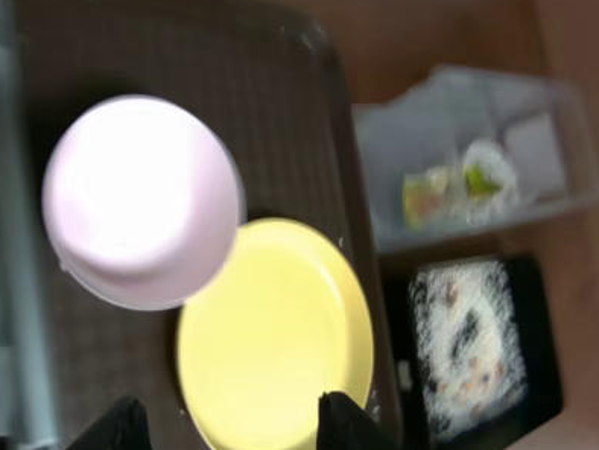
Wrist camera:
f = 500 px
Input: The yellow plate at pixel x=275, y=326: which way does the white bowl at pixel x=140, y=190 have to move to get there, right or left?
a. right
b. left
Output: a.
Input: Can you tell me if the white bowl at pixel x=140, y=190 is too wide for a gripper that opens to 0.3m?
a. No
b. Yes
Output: a.
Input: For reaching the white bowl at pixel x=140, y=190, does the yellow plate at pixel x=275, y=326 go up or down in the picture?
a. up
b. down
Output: a.
